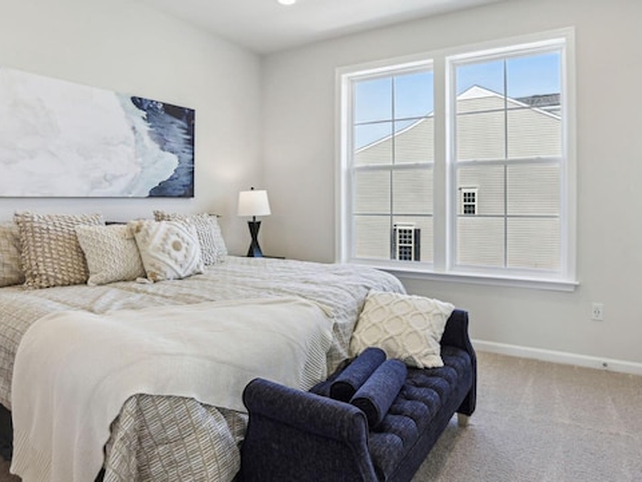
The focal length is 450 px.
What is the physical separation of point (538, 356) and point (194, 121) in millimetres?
3387

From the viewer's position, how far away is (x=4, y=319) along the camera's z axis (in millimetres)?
1935

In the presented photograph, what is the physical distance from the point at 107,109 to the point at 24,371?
219 cm

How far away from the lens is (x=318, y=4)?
354 centimetres

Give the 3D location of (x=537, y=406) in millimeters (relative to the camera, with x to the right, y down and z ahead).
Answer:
(1266, 966, 2614)

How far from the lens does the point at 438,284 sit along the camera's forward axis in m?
3.81

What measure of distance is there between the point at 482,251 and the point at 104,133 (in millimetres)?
2994

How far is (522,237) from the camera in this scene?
139 inches

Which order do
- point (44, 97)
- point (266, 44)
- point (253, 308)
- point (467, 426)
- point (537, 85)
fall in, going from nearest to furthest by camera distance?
point (253, 308), point (467, 426), point (44, 97), point (537, 85), point (266, 44)

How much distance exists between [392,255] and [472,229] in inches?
29.9

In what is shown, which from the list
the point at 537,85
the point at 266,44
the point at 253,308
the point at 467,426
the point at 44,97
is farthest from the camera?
the point at 266,44

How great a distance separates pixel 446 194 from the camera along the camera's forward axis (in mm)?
3754

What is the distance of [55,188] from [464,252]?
9.97 ft

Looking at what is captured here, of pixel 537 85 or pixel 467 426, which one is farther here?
pixel 537 85

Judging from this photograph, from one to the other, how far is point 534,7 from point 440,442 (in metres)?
3.11

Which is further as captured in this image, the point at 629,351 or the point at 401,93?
the point at 401,93

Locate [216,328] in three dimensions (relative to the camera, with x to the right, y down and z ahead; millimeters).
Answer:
(-373, 313, 1637)

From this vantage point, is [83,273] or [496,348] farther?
[496,348]

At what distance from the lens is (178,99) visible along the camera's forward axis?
3831mm

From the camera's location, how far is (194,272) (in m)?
2.89

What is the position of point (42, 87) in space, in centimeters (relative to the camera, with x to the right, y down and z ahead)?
(-174, -96, 290)

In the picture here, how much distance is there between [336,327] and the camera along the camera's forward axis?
2.07 meters

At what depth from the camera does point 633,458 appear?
6.73 feet
